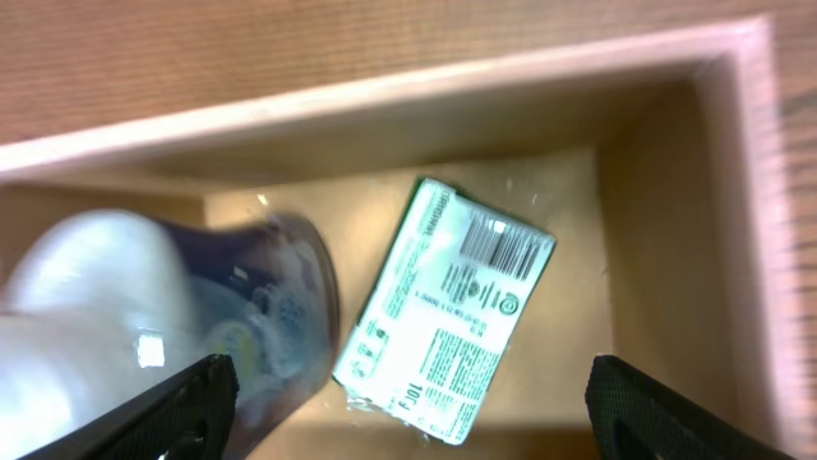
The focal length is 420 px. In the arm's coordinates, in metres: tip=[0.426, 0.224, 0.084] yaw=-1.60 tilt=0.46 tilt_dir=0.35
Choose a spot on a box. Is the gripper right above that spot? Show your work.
Box: pixel (608, 138)
Going straight down, the gripper lands at: (434, 320)
Gap right in the image ≈ 0.064 m
Gap up in the image ≈ 0.069 m
Image right, in the arm's axes = (cos(yaw), sin(yaw)) = (cos(-1.60), sin(-1.60)) = (-0.029, -1.000)
Image up, in the arm's axes = (-sin(yaw), cos(yaw)) = (1.000, -0.029)
Move = gap right × image right + gap up × image up = 0.064 × (-0.029, -1.000) + 0.069 × (1.000, -0.029) = (0.067, -0.066) m
Goal = tip + move = (0.426, 0.224) + (0.067, -0.066) = (0.493, 0.158) m
Distance to move = √(0.067² + (-0.066)²) = 0.094 m
Lined up (within 0.02 m)? 0.094 ≥ 0.02, so no
